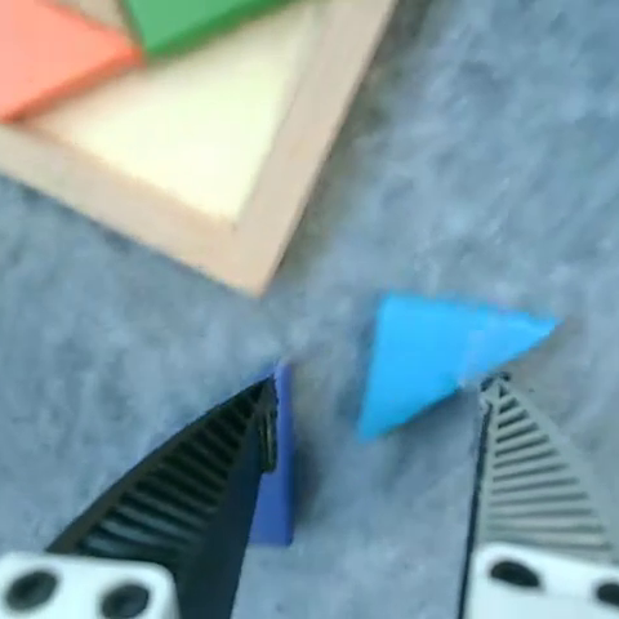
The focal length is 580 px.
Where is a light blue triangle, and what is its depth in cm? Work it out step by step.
Location: (439, 355)
Edge pixels: (409, 295), (462, 387)
Size in the image = sqrt((462 - 409)^2 + (387 - 295)^2) = 106 px
Actual size ≈ 2.2 cm
Distance from the camera = focal length * actual size / size in the image = 580 * 2.2 / 106 = 12.0 cm
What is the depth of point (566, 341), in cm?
12.4
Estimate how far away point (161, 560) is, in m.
0.081
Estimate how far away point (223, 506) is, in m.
0.095
